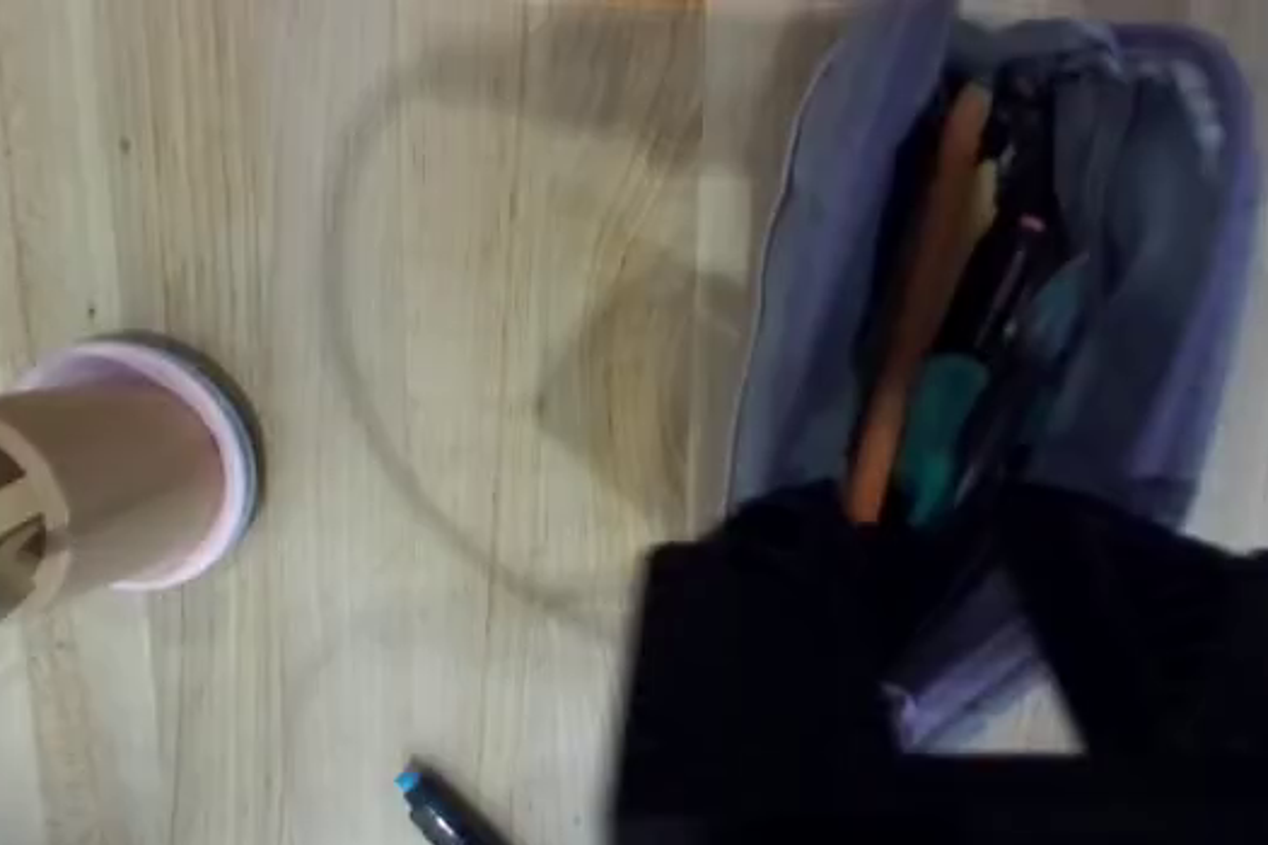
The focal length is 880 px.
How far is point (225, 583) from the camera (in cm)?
29.8
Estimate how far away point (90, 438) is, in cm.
23.3
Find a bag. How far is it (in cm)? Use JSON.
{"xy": [1170, 266], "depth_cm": 18.3}
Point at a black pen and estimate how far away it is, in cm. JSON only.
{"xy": [1013, 230], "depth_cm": 23.0}
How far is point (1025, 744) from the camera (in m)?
0.30
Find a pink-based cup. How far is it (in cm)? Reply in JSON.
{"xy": [119, 459], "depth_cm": 23.8}
